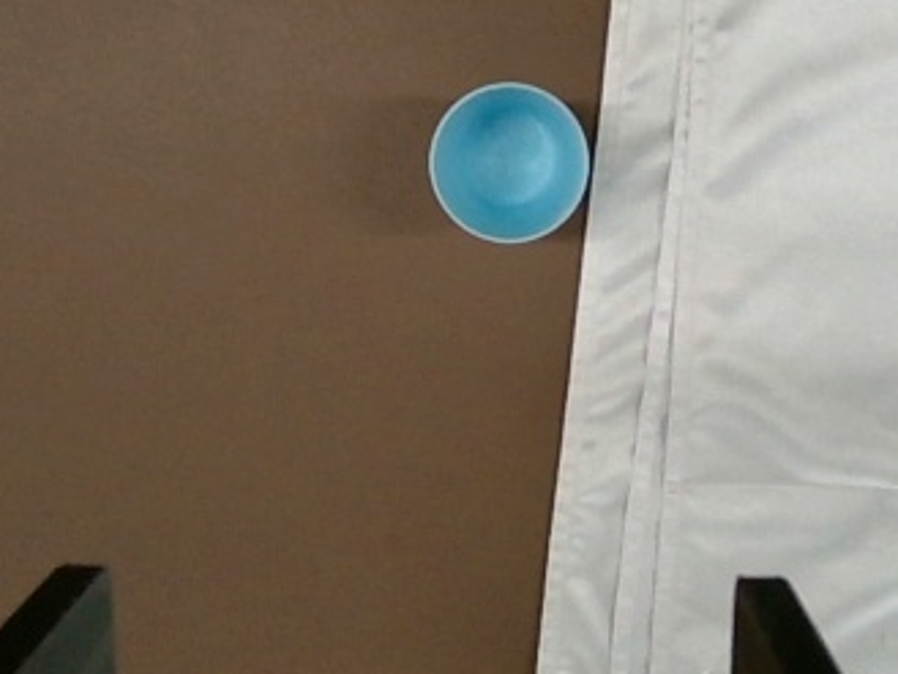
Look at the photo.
Query: To pick up the blue cup, how wide is it across?
Result: The real width of the blue cup is roughly 8.4 cm.
Query: Tell me the distance from the camera to the blue cup.
Result: The blue cup sits 58.5 cm from the camera.
